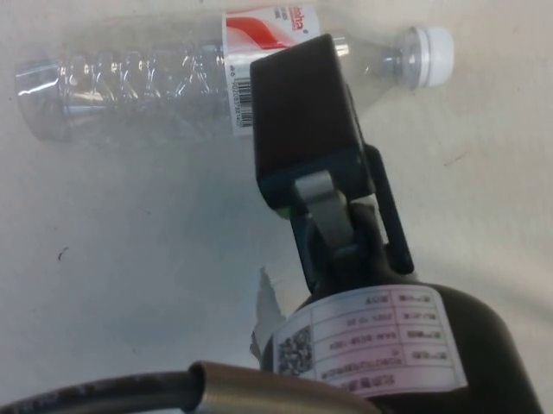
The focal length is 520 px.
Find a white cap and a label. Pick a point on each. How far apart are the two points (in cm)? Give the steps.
White cap: pixel (435, 39), depth: about 27.7 cm
Label: pixel (256, 34), depth: about 26.0 cm
Difference in the image plane: about 9.3 cm
Depth difference = 27.7 - 26.0 = 1.7 cm
Total distance = sqrt(difference in the image plane^2 + depth difference^2) = sqrt(9.3^2 + 1.7^2) = 9.5 cm
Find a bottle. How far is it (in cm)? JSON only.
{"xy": [158, 79], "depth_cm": 26.4}
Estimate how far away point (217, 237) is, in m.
0.405
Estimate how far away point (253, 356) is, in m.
0.496
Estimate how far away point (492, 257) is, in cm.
43.6
